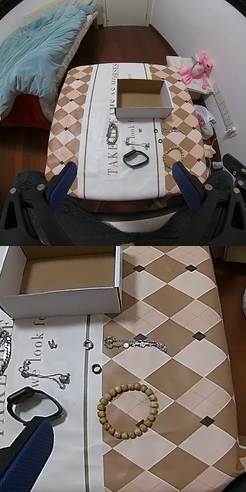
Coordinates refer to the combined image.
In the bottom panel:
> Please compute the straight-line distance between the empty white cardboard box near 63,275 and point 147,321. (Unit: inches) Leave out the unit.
6.3
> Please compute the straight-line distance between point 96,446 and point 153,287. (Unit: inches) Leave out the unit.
9.7
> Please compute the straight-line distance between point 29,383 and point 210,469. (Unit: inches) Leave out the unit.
10.7
